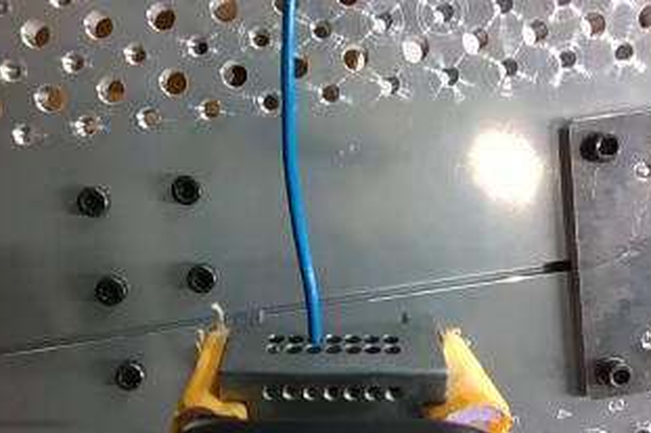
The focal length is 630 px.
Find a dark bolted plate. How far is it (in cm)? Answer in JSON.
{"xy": [645, 245], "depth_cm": 22.1}
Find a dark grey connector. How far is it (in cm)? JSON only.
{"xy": [331, 362], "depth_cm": 11.3}
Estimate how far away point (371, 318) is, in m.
0.224
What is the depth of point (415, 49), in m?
0.209
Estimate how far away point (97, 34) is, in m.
0.202
